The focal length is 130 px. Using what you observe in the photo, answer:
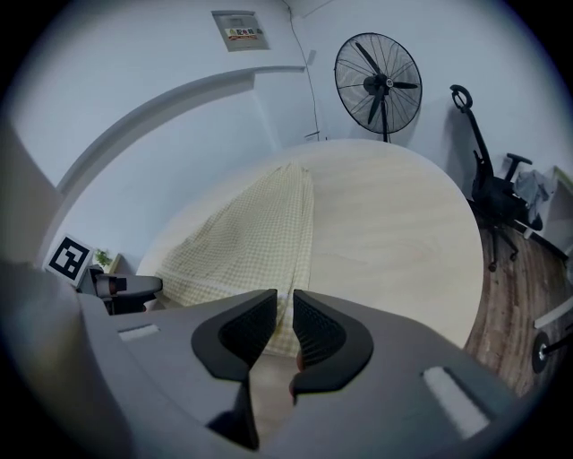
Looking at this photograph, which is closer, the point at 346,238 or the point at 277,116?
the point at 346,238

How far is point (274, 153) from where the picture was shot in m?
0.711

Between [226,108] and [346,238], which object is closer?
[346,238]

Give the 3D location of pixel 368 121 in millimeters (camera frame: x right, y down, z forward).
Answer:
(564, -730, 728)

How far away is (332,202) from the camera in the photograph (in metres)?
0.223

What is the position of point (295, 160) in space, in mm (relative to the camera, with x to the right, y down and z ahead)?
(25, -235, 466)

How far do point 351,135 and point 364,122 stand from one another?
0.595 meters

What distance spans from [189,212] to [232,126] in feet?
2.941

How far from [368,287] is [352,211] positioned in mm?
115

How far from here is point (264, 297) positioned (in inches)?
3.59

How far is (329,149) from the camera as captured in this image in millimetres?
459

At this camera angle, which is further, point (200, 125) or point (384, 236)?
point (200, 125)

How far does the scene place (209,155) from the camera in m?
0.906

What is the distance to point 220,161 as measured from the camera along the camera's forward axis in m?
0.983

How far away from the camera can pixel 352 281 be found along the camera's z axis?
0.122 metres

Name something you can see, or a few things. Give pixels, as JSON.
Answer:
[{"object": "standing fan", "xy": [379, 81]}, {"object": "office chair", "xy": [493, 188]}]

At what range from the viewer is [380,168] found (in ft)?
0.826

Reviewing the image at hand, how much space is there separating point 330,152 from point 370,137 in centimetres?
120.7
